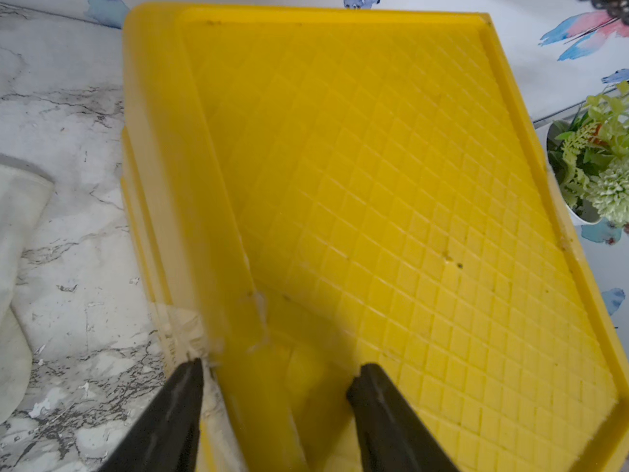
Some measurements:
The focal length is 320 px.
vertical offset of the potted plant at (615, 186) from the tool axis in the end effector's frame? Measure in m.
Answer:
Down: 0.057 m.
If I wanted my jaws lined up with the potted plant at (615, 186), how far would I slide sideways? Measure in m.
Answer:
Right: 0.355 m.
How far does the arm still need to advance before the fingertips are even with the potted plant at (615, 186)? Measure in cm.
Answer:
~24.2 cm.
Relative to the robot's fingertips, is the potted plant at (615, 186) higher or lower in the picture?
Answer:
Higher.
